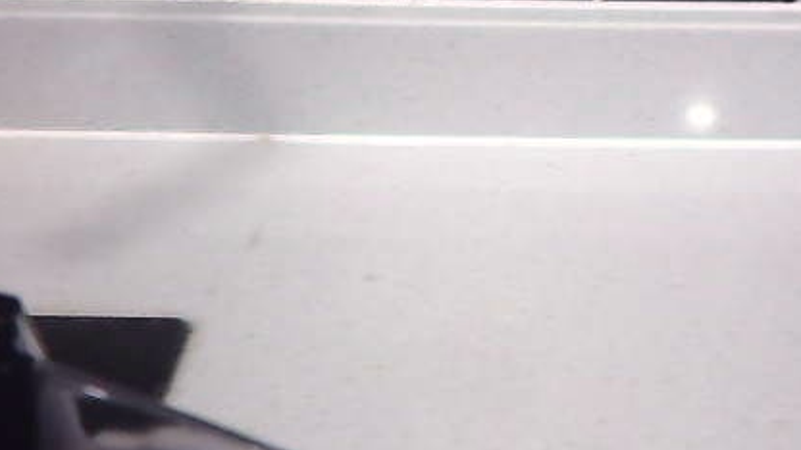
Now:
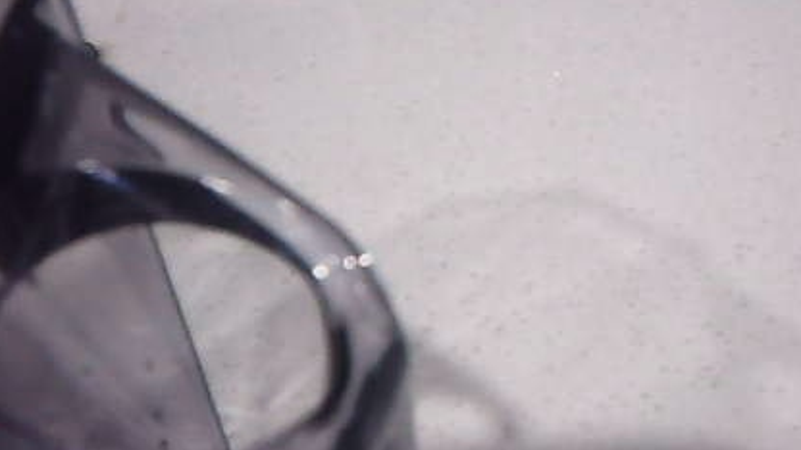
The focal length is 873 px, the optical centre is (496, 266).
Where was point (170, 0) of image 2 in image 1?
[259, 275]
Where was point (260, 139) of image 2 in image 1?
[331, 447]
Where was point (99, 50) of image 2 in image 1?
[192, 325]
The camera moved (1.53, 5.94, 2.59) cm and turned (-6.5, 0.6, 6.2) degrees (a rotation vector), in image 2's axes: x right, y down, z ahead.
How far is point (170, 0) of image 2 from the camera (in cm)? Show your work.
Same point in image 1: (259, 275)
Lens distortion: small
With the camera's turn undone = (259, 275) rotated by (6.5, -0.6, -6.2) degrees = (245, 202)
Parallax in y = 202 - 0 = 202 px
Pixels from centre = 202 - 266 = -64 px
Depth = (focal length · move down - pixels from centre · move ahead) / parallax = (873 · 5.94 - (-64) · 2.59) / 202 = (5185.62 - (-165.76)) / 202 = 5351.38 / 202 = 26.5 cm
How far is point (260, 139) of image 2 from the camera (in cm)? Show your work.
Same point in image 1: (331, 447)
Lens distortion: small
With the camera's turn undone = (331, 447) rotated by (6.5, -0.6, -6.2) degrees = (339, 363)
Parallax in y = 363 - 139 = 224 px
Pixels from centre = 363 - 266 = 97 px
Depth = (focal length · move down - pixels from centre · move ahead) / parallax = (873 · 5.94 - 97 · 2.59) / 224 = (5185.62 - 251.23) / 224 = 4934.39 / 224 = 22.0 cm
